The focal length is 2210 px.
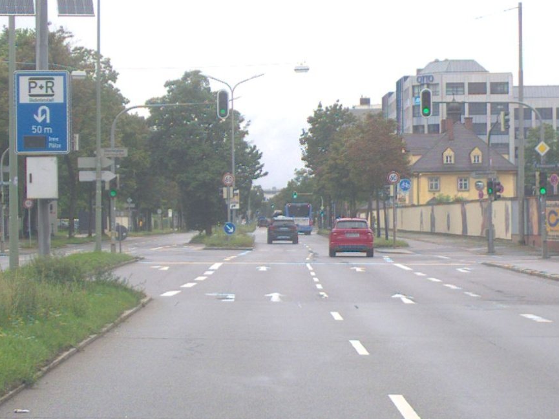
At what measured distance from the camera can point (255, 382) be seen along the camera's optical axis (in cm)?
2109

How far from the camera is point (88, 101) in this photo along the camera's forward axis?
39.9m

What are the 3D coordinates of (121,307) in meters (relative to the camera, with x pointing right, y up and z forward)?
(-2.33, -1.43, 32.50)

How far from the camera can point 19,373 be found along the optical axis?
18.5 m

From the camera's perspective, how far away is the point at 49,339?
2291 centimetres

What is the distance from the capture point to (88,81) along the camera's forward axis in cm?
3965

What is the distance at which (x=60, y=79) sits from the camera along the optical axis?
131 feet

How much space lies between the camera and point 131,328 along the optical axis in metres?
30.4

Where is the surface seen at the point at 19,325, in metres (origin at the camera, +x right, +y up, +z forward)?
(-2.84, -1.25, 24.04)

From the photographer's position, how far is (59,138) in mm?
39899

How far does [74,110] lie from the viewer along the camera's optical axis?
3991cm
